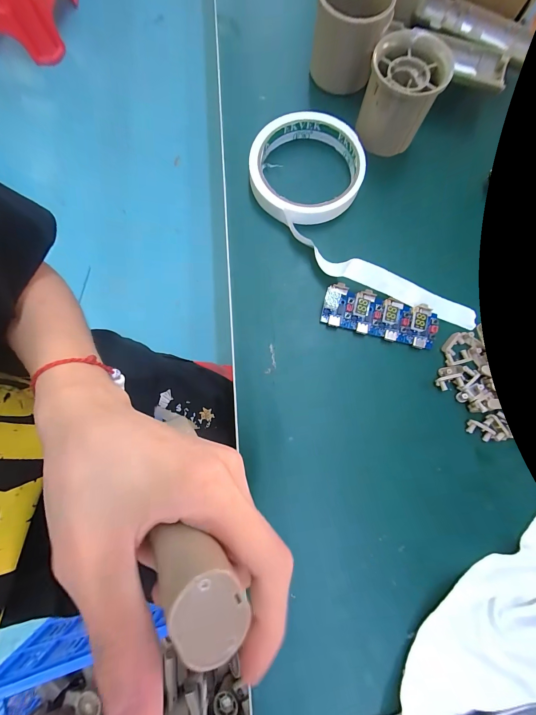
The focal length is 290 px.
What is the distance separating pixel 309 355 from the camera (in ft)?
0.720

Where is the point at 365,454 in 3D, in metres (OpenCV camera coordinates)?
(0.071, 0.071, 0.211)

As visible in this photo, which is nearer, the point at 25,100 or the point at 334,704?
the point at 334,704

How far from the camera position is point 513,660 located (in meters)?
0.177

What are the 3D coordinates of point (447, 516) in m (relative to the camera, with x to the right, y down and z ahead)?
(0.122, 0.108, 0.196)

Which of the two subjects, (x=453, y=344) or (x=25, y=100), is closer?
(x=453, y=344)

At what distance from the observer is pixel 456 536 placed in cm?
19.4

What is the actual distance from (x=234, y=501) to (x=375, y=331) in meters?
0.162

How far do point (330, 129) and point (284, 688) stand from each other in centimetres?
39.8

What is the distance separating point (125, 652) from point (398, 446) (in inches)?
7.30

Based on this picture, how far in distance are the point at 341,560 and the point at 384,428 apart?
9.3 centimetres

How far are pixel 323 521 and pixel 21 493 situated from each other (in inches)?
9.22

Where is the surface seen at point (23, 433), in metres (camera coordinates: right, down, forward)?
(-0.196, 0.061, 0.231)

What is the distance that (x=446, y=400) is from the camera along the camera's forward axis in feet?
0.699

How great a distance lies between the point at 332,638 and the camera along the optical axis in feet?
0.607

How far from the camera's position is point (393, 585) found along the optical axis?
0.619 feet

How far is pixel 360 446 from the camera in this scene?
21.2 cm

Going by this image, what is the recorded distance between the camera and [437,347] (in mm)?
220

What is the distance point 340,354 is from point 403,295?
0.065 m

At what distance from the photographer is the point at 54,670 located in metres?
0.505
